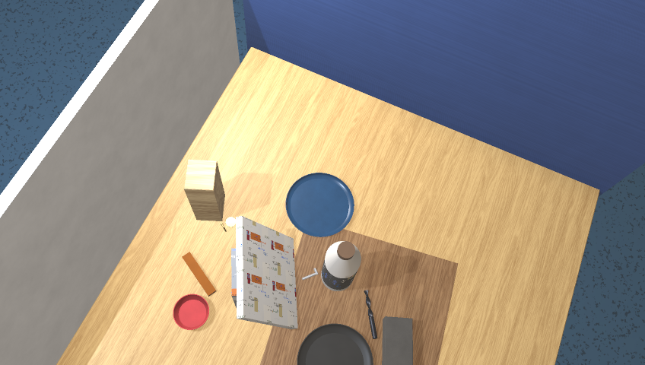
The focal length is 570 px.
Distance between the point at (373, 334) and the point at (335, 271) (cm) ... 17.1
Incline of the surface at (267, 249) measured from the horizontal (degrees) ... 57
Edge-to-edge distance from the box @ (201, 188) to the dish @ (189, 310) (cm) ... 15.4
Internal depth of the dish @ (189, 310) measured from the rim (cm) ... 1.6
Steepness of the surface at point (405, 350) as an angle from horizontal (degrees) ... 0
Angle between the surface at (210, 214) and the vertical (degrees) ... 0
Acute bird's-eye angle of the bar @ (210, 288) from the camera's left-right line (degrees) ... 53
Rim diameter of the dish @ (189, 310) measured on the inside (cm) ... 6.4
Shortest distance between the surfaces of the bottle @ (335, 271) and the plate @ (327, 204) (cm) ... 4.7
